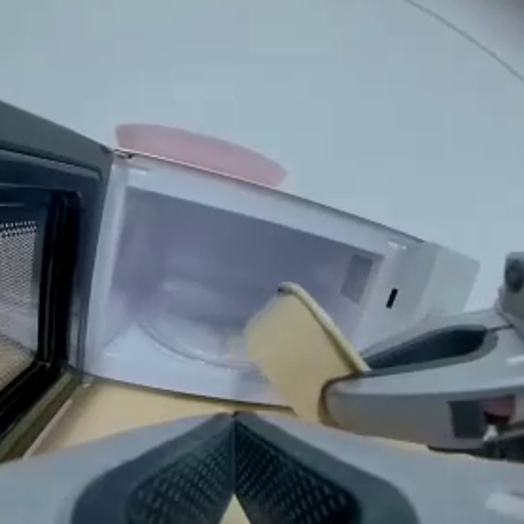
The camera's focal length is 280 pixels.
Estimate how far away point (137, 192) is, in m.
0.254
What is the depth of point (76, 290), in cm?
22.2
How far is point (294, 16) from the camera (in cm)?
43.7
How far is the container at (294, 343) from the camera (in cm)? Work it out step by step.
True span ≈ 4.8 cm
Opposite edges: (268, 383), (334, 325)
Span in the image = √((334 − 268)² + (383 − 325)²) = 88 px
Distance = focal length × true span / span in the image = 280 × 4.8 / 88 = 15.3 cm
